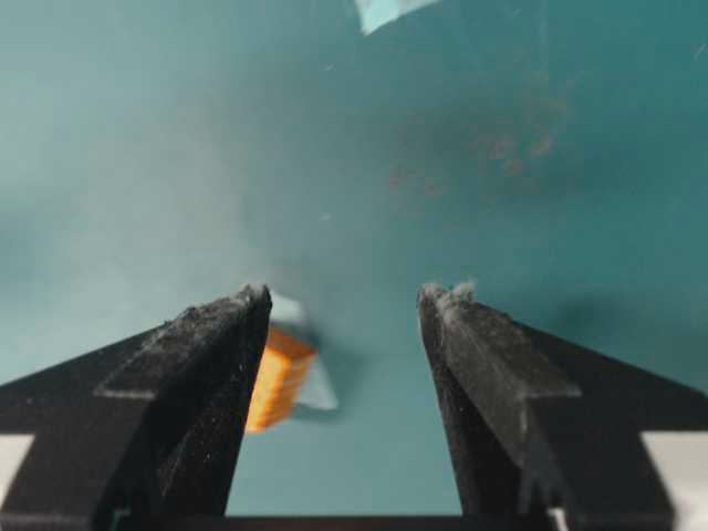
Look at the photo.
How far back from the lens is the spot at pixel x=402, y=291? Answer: 20.1 cm
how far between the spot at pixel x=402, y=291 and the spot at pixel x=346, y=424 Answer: 4.1 cm
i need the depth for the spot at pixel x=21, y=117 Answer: 23.8 cm
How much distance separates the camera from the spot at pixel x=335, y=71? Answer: 20.9 cm
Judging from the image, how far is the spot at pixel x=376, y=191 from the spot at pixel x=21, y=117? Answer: 12.4 cm
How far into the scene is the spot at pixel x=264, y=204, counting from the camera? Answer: 21.4 cm
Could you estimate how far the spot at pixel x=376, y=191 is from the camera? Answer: 20.5 cm
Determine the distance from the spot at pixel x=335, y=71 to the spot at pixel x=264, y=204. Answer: 4.4 cm
